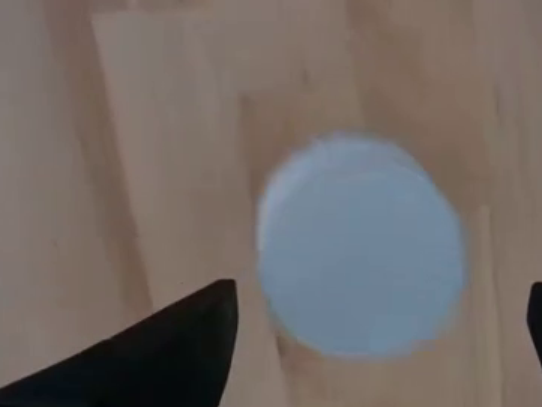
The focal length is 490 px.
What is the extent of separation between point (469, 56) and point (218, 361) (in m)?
0.144

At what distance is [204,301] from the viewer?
0.308 ft

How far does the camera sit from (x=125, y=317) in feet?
0.660

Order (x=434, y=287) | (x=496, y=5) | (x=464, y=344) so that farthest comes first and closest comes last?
(x=464, y=344)
(x=496, y=5)
(x=434, y=287)

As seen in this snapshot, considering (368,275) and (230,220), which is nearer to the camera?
(368,275)

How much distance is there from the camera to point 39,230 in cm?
19.8

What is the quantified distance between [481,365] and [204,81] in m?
0.159

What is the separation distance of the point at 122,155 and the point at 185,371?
126 mm

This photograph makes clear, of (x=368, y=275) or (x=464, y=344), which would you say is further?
(x=464, y=344)

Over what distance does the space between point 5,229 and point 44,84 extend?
5.6 cm

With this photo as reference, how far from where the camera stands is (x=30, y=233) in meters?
0.199

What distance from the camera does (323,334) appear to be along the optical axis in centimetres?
9.7

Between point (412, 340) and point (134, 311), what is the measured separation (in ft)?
0.433

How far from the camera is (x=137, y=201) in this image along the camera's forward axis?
193 mm

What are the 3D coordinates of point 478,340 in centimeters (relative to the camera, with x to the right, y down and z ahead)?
(8.7, 5.7, 19.1)

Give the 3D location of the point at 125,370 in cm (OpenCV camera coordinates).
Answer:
(-1.9, 2.2, 6.8)

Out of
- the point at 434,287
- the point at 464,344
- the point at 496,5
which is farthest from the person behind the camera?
the point at 464,344

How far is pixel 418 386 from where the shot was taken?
0.196 m

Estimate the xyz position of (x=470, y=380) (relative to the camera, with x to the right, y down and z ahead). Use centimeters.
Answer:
(8.5, 7.6, 19.4)

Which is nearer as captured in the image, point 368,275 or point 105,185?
point 368,275

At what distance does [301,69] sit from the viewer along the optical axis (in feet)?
0.592

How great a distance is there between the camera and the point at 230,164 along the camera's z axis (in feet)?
0.617

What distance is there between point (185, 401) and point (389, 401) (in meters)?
0.144
